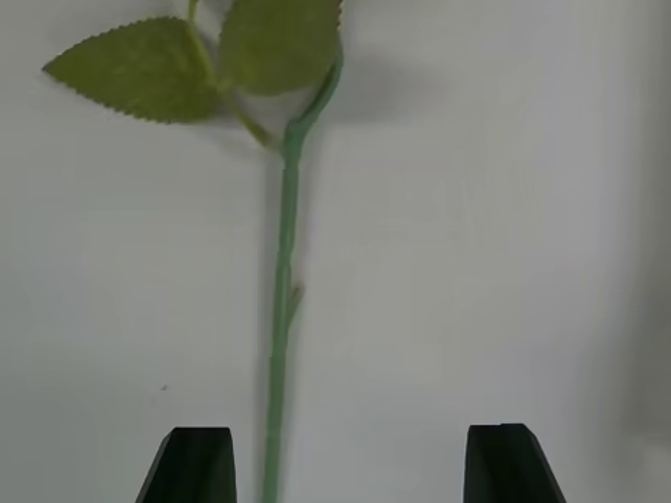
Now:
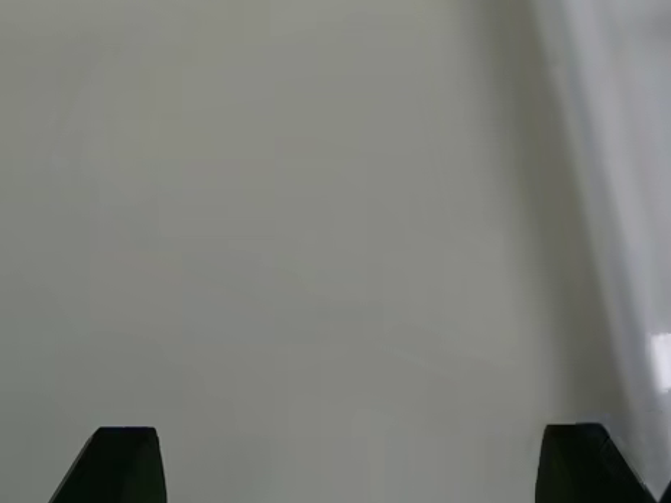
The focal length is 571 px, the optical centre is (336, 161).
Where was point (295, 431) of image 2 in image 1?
[224, 262]
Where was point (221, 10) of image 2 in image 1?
out of view
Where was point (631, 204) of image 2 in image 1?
out of view
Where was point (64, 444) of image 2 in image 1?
out of view
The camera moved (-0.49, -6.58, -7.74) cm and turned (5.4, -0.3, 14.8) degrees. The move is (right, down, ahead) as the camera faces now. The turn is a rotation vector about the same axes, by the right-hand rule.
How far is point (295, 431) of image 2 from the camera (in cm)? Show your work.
In image 1: (224, 262)
Lens distortion: small
With the camera's turn undone = (224, 262) rotated by (-5.4, 0.3, -14.8) degrees = (262, 344)
Shift in y = 344 - 431 = -87 px
Pixels from centre = 344 - 161 = 183 px
Depth = (focal length · move down - pixels from centre · move ahead) / shift = (571 · (-6.58) - 183 · (-7.74)) / (-87) = (-3757.18 - (-1416.42)) / (-87) = -2340.76 / (-87) = 26.9 cm
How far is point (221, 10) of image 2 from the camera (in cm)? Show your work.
In image 1: out of view, so can't triangulate
Estimated depth ≈ 24.0 cm
